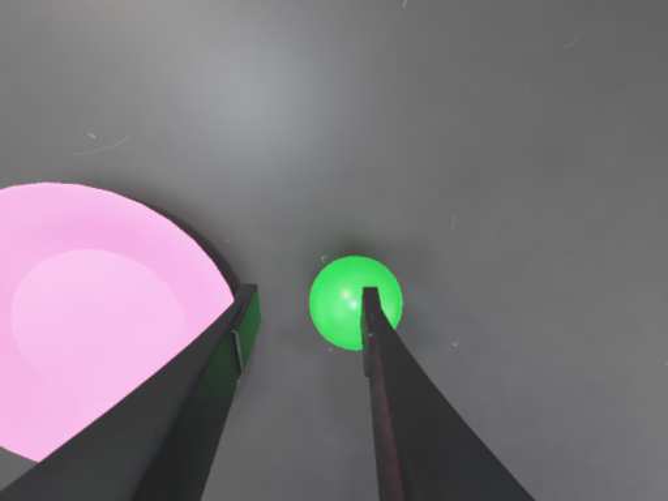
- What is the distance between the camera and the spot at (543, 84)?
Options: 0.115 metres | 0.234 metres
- 0.234 metres
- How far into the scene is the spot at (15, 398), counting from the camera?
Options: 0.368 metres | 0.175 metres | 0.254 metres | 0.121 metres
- 0.254 metres
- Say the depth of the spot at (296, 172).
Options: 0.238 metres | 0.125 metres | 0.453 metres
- 0.238 metres
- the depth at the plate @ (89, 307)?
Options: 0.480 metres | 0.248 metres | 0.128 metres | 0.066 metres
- 0.248 metres
